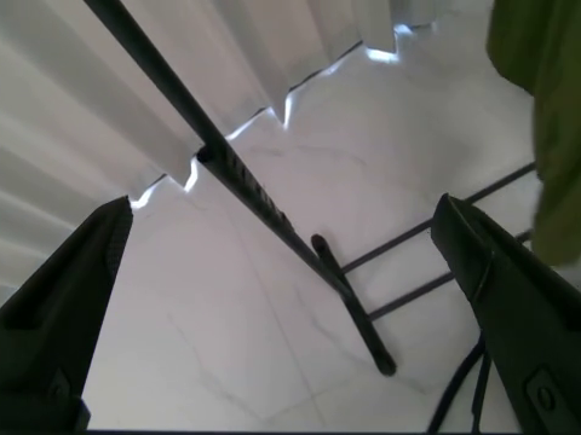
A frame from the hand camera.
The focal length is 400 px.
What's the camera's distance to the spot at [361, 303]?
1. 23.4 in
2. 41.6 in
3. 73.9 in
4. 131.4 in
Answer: 2
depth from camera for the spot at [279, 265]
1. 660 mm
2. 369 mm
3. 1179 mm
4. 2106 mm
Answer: 3
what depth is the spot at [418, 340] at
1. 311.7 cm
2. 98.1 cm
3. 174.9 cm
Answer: 2
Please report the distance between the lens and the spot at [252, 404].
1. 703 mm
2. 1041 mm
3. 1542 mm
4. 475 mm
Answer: 2
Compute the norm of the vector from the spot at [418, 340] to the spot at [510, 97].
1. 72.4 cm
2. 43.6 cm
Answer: 1
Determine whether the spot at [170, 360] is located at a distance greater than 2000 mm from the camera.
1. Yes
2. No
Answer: 2
